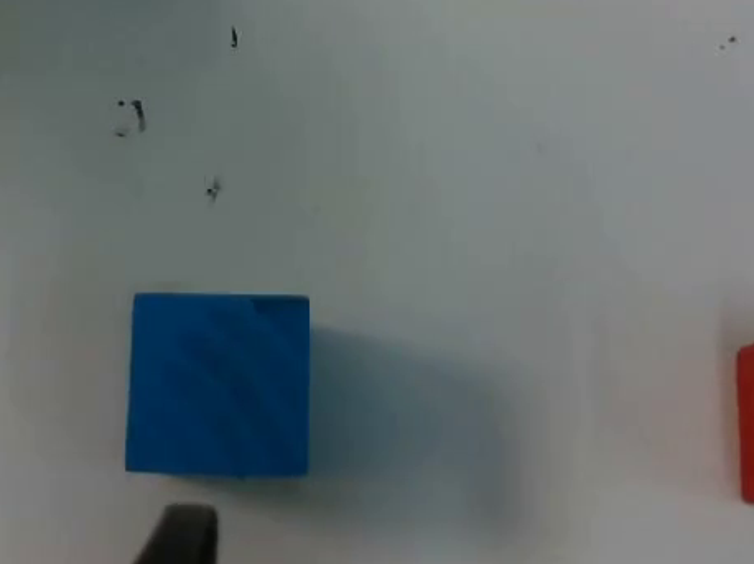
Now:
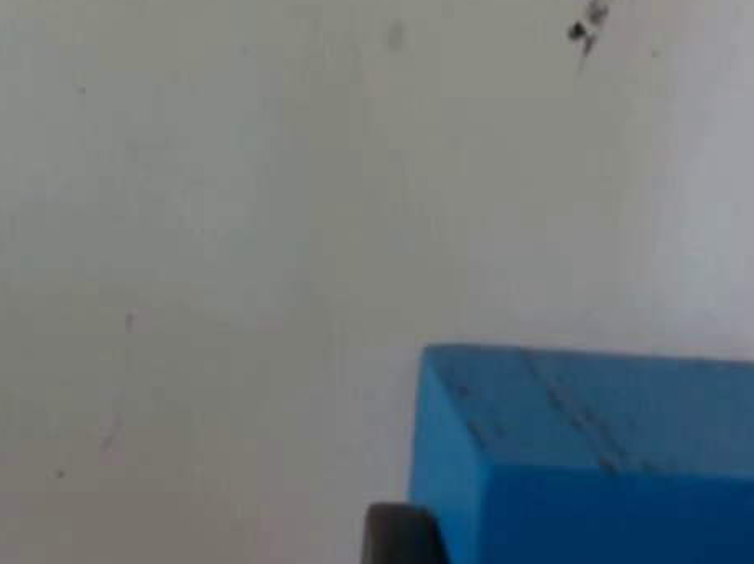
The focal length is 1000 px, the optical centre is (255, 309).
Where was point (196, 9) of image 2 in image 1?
[66, 175]
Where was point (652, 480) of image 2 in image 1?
[186, 294]
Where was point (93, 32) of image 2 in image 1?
[22, 182]
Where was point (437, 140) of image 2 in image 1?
[161, 231]
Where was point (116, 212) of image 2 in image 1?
[23, 255]
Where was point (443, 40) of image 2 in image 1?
[165, 193]
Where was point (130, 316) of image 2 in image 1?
[24, 300]
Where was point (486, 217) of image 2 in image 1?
[180, 263]
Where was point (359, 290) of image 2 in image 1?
[126, 291]
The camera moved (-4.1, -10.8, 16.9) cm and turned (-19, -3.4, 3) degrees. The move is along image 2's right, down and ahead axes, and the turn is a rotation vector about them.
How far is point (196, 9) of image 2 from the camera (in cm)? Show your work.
Same point in image 1: (66, 175)
Lens distortion: small
With the camera's turn undone = (66, 175) rotated by (19, 3.4, -3) degrees = (94, -179)
Shift in y = -179 - 9 = -188 px
Pixels from centre = -179 - 309 = -488 px
Depth = (focal length * move down - pixels from centre * move ahead) / shift = (1000 * (-10.8) - (-488) * 16.9) / (-188) = (-10800 - (-8247.2)) / (-188) = -2552.8 / (-188) = 13.6 cm
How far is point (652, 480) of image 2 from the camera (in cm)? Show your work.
Same point in image 1: (186, 294)
Lens distortion: small
With the camera's turn undone = (186, 294) rotated by (19, 3.4, -3) degrees = (234, -49)
Shift in y = -49 - 480 = -529 px
Pixels from centre = -49 - 309 = -358 px
Depth = (focal length * move down - pixels from centre * move ahead) / shift = (1000 * (-10.8) - (-358) * 16.9) / (-529) = (-10800 - (-6050.2)) / (-529) = -4749.8 / (-529) = 9.0 cm
